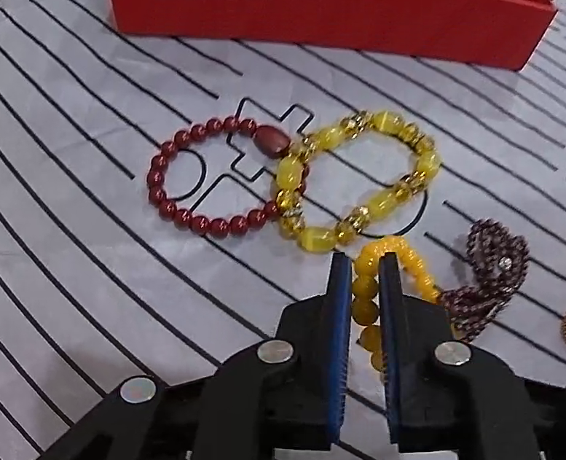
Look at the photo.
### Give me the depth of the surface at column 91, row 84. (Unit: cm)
Looks like 20.4cm.

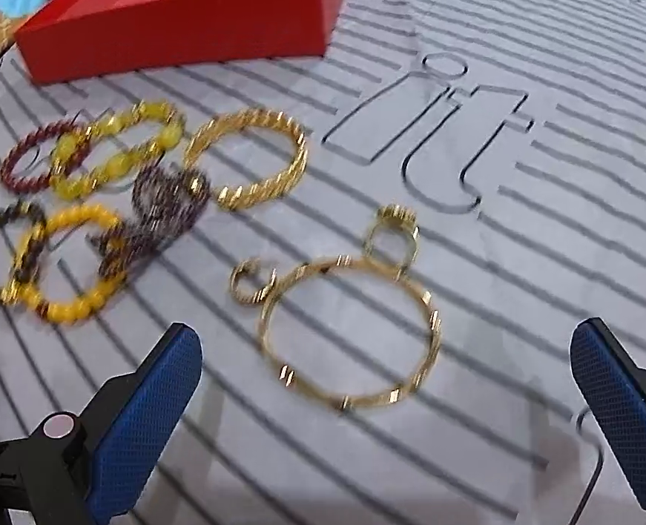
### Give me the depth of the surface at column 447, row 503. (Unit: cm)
Looks like 11.8cm.

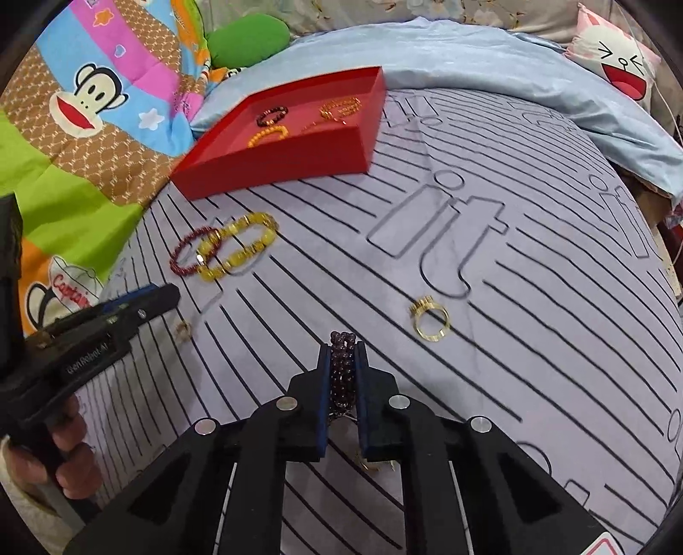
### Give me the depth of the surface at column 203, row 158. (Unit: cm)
Looks like 29.9cm.

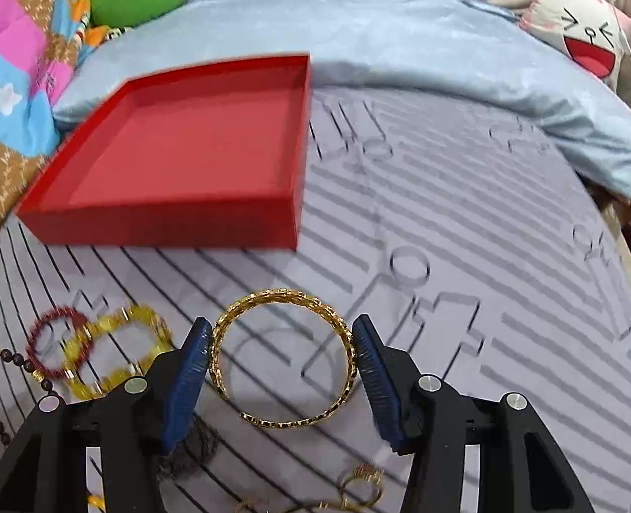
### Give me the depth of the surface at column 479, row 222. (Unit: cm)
Looks like 20.5cm.

